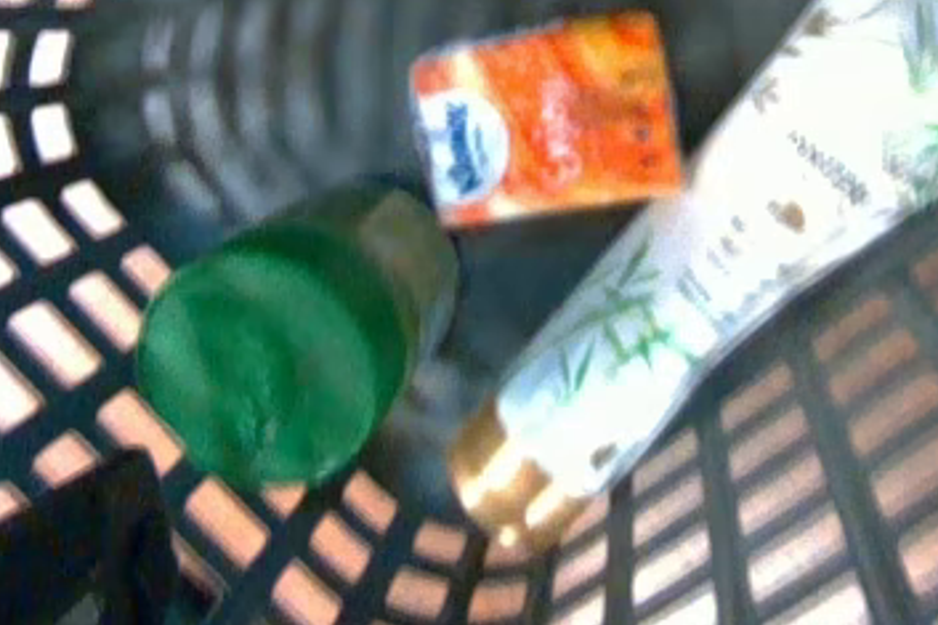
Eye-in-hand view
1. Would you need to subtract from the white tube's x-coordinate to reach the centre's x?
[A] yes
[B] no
A
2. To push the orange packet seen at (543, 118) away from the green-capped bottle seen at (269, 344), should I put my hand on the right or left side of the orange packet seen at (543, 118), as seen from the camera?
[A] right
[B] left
B
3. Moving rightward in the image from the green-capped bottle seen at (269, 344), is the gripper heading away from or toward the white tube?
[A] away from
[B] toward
B
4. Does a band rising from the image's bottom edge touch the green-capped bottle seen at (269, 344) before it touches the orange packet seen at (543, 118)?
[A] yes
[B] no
A
